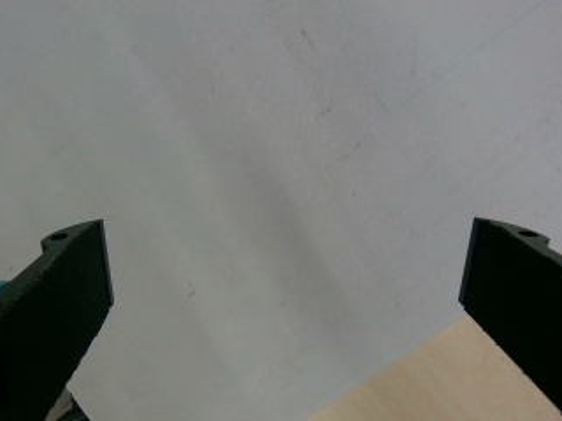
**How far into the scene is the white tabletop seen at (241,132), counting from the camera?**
about 21.0 centimeters

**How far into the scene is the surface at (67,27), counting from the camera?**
about 19.8 centimeters

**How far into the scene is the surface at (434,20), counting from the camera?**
about 21.2 centimeters

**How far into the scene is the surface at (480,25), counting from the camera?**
about 21.4 centimeters

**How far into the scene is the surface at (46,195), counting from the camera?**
about 20.4 centimeters

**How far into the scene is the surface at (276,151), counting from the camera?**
about 21.2 centimeters

